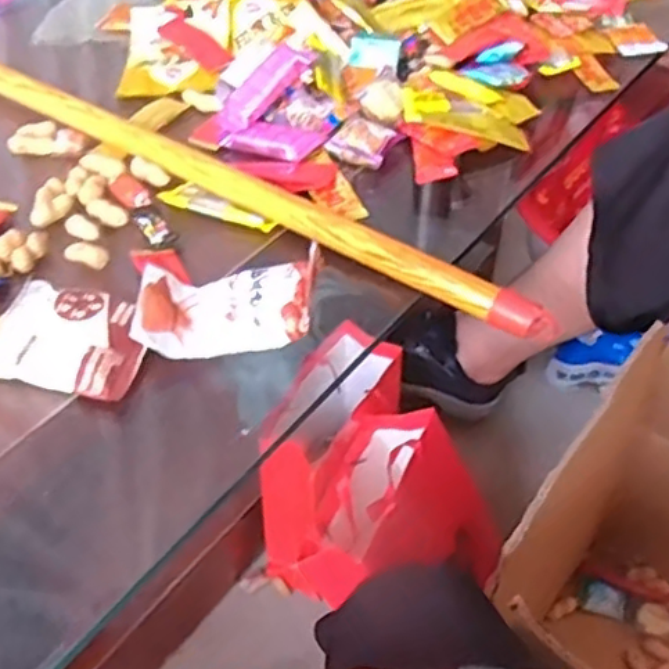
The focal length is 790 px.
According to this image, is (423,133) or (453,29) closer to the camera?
(423,133)

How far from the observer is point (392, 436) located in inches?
32.11

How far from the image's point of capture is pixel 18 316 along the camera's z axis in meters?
0.539

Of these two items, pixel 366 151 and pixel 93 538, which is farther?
pixel 93 538

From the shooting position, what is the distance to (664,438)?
2.476ft

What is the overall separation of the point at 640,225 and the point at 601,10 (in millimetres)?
274

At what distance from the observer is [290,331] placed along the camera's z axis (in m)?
0.510

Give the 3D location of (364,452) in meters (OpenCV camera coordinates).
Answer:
(0.032, 0.125, 0.828)

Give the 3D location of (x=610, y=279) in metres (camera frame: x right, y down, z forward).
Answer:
(0.268, -0.054, 0.768)

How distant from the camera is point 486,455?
106.2 cm

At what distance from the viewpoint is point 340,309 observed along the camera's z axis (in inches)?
40.53

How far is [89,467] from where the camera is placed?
170.0 centimetres

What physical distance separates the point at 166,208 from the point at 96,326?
0.146m

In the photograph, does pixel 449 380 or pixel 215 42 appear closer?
pixel 215 42

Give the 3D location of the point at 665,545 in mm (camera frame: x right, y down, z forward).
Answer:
(378, 240, 877)

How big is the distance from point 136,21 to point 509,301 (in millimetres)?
525

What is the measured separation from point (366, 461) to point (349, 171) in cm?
30.4

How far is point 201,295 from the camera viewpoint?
563 mm

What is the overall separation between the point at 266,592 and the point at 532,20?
708 mm

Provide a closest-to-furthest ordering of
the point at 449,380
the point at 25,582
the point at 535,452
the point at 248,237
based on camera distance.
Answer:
the point at 248,237
the point at 449,380
the point at 535,452
the point at 25,582

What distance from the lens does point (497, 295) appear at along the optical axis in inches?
21.46

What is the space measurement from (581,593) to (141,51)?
2.501 ft

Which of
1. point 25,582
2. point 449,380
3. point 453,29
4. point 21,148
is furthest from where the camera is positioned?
point 25,582
